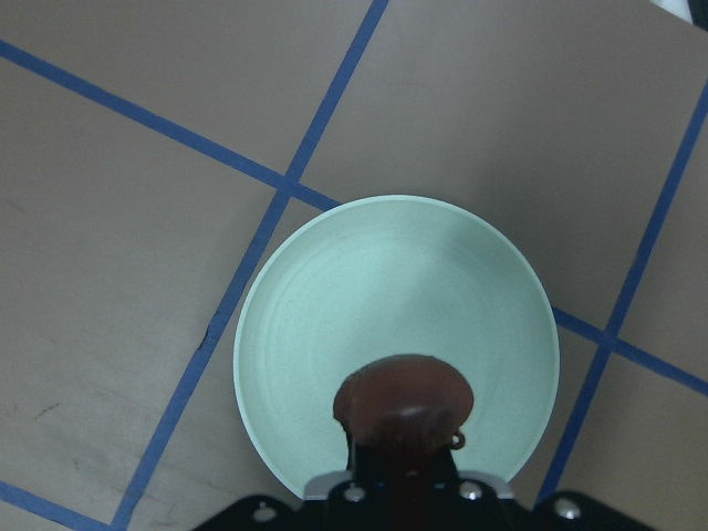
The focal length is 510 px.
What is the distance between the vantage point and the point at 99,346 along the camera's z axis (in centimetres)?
31.4

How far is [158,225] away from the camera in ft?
1.06

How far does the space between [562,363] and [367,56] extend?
24.4 cm

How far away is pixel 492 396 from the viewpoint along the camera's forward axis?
333 mm

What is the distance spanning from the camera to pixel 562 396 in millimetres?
342

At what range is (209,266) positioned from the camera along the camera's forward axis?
1.065 feet

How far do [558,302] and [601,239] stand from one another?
5.4cm

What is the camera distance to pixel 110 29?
1.076ft

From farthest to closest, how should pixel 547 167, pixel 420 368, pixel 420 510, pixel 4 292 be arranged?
1. pixel 547 167
2. pixel 4 292
3. pixel 420 368
4. pixel 420 510

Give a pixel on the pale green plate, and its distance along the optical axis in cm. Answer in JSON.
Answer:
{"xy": [398, 288], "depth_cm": 33.3}

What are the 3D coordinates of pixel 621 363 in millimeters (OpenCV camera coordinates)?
(179, 67, 348)

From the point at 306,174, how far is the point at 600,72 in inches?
8.66

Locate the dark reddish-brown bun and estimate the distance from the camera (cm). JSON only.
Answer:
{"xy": [404, 401], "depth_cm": 14.1}

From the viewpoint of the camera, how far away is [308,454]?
31.6cm

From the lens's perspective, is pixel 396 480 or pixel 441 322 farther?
pixel 441 322

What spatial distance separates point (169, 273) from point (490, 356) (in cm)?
21.3

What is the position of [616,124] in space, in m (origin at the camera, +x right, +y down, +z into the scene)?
(0.182, -0.099, 0.360)

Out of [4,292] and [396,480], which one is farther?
[4,292]

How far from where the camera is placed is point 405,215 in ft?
1.06
